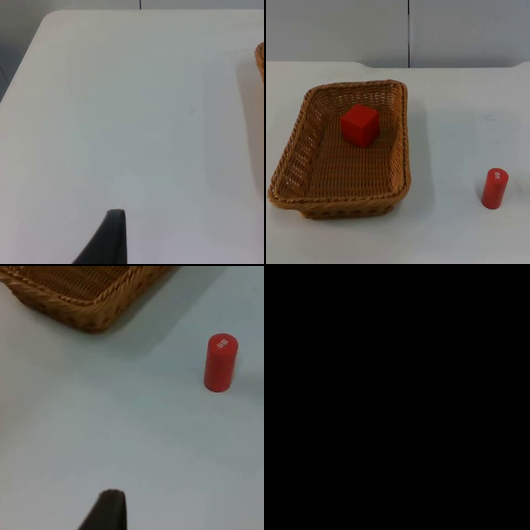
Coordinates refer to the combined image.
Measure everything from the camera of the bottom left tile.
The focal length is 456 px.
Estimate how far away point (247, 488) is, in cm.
41.0
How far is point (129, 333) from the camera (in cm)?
53.1
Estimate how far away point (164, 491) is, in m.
0.412
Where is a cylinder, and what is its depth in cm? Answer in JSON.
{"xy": [219, 363], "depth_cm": 43.6}
